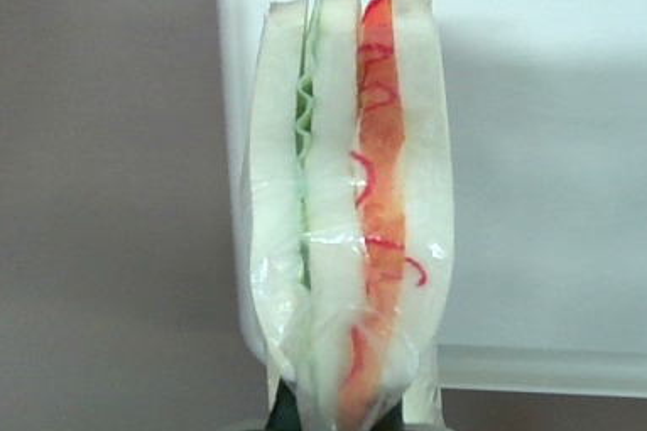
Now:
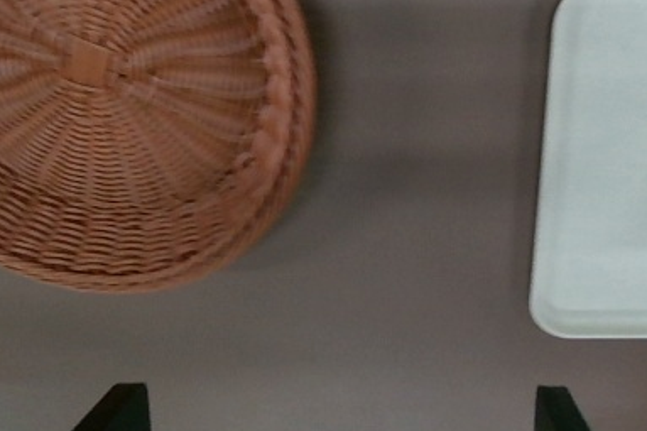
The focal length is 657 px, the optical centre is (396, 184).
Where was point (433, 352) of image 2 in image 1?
[128, 392]
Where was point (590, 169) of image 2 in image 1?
hidden
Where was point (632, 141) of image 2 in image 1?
hidden
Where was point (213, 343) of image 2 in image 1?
out of view
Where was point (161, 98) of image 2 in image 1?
out of view
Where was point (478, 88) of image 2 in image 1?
out of view
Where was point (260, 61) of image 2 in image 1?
out of view
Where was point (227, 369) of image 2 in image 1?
out of view
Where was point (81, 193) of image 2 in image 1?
out of view
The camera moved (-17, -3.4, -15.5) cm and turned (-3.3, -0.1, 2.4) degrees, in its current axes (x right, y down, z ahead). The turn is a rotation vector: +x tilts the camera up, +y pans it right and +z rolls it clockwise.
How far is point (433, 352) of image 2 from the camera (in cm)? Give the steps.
Same point in image 1: (128, 392)
Lens distortion: small
With the camera's turn undone = (128, 392) rotated by (3.3, 0.1, -2.4) degrees = (142, 362)
Shift in x = 142 - 433 = -291 px
Pixels from centre = 142 - 396 = -254 px
Depth = (focal length * move right - pixels from centre * move ahead) / shift = (657 * (-17) - (-254) * (-15.5)) / (-291) = (-11169 - 3937) / (-291) = -15106 / (-291) = 51.9 cm
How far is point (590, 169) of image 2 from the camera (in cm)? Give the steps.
Same point in image 1: hidden, so can't triangulate
Estimated depth ≈ 44.7 cm
